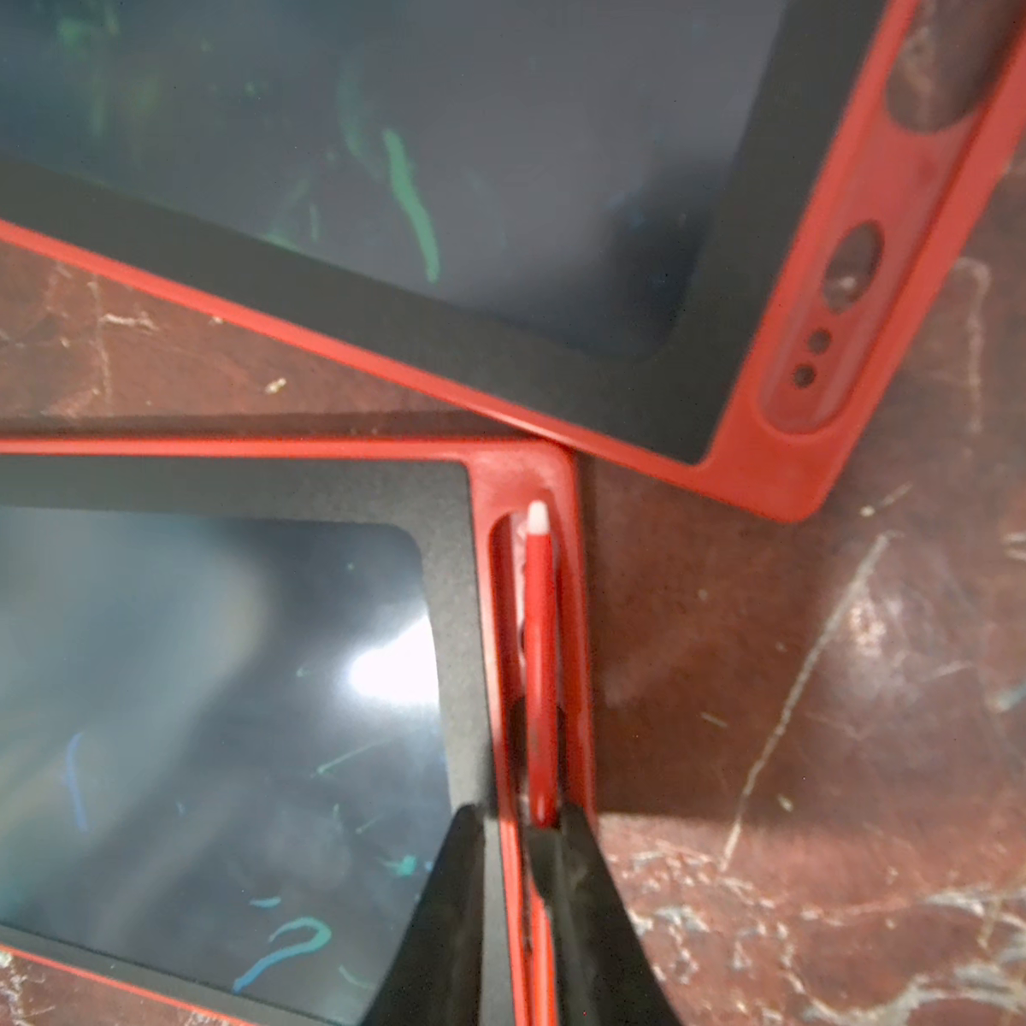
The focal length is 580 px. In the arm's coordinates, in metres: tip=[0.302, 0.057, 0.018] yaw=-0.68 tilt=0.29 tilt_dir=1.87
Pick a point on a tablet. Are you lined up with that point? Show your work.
Tablet: at (622, 219)
Where the gripper would land: (525, 808)
Offset right in the picture ≈ 0.011 m
Offset up in the picture ≈ 0.086 m
Picture right, in the arm's axes = (cos(yaw), sin(yaw)) = (cos(-0.68), sin(-0.68)) = (0.778, -0.629)
Picture up, in the arm's axes = (-sin(yaw), cos(yaw)) = (0.629, 0.778)
Move = offset right × picture right + offset up × picture up = 0.011 × (0.778, -0.629) + 0.086 × (0.629, 0.778) = (0.063, 0.060) m
Goal = tip + move = (0.302, 0.057) + (0.063, 0.060) = (0.365, 0.117) m
Length of the move = √(0.063² + 0.060²) = 0.087 m
Lined up (within 0.02 m)? 0.087 ≥ 0.02, so no
